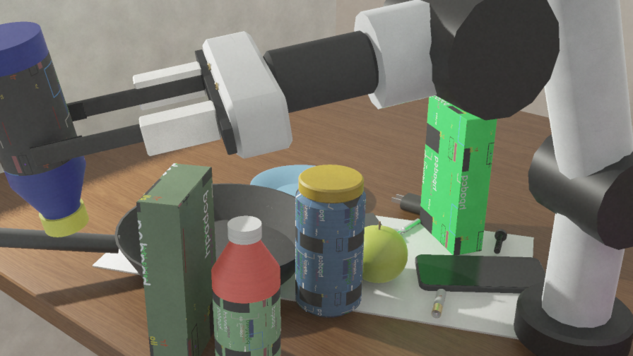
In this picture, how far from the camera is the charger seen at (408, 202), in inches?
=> 40.6
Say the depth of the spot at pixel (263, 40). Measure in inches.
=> 59.4
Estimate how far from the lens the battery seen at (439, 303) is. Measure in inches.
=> 32.1
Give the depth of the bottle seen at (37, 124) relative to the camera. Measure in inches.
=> 18.0
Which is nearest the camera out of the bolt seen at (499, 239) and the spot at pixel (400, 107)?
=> bolt seen at (499, 239)
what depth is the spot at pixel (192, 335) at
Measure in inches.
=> 28.1
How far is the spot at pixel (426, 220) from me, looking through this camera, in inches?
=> 38.8
